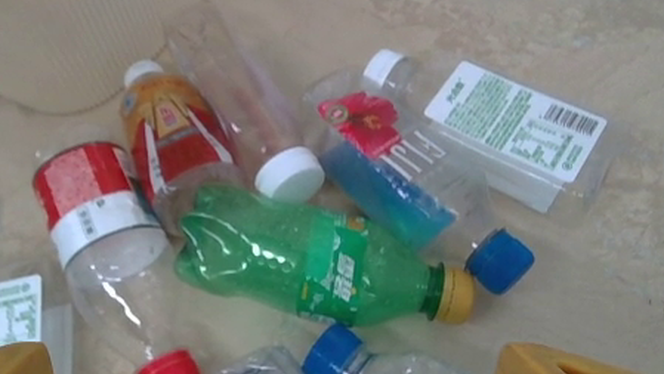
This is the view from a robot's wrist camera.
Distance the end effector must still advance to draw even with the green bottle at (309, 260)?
17.7 centimeters
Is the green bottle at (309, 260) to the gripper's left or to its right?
right
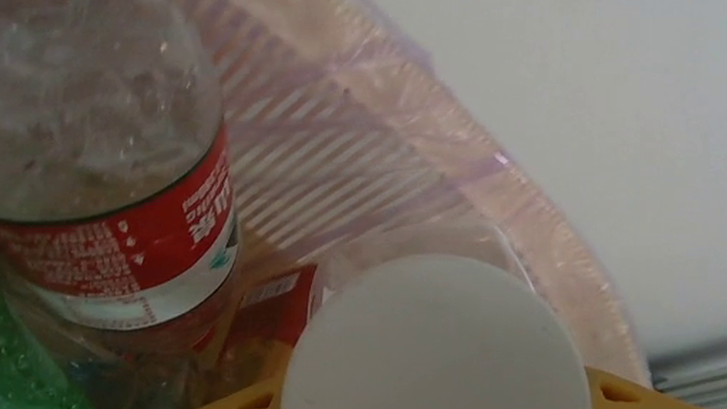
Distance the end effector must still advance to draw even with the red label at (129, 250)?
4.3 centimeters
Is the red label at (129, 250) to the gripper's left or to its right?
left
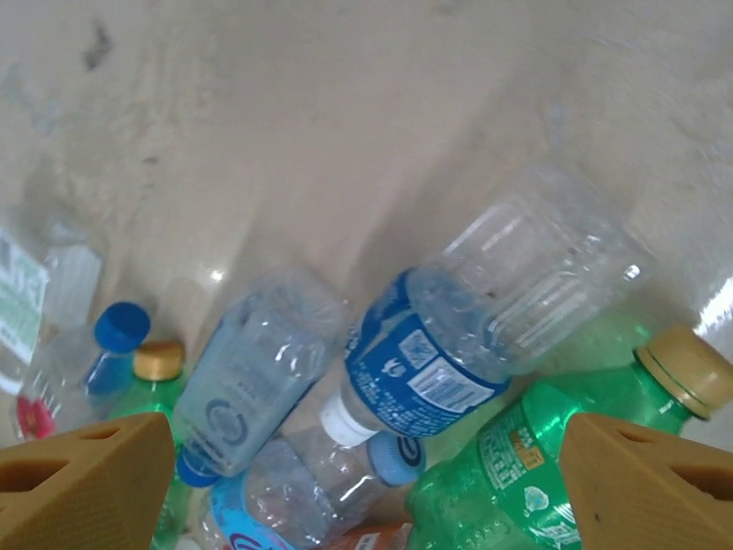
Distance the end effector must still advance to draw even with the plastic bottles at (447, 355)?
6.7 centimeters
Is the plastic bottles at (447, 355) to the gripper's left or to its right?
right
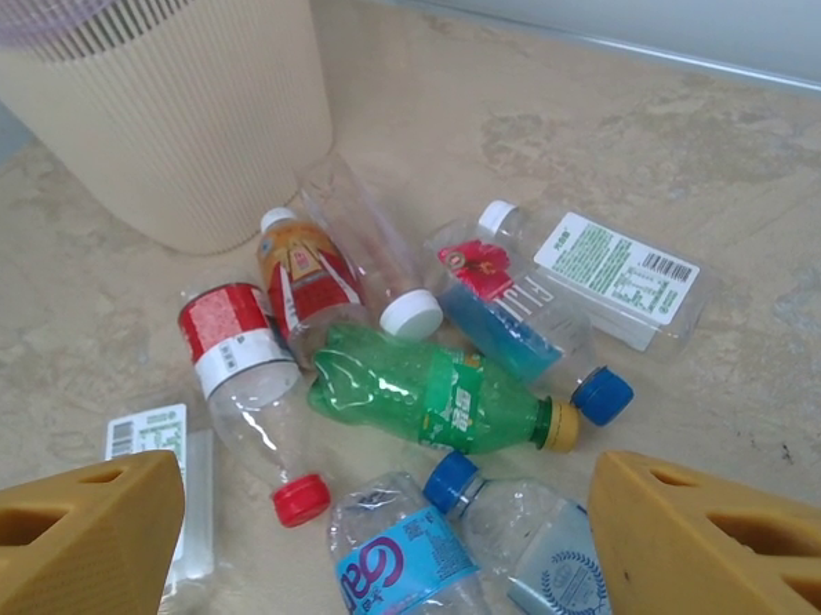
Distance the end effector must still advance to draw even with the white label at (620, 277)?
24.9 centimeters
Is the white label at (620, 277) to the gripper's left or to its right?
right
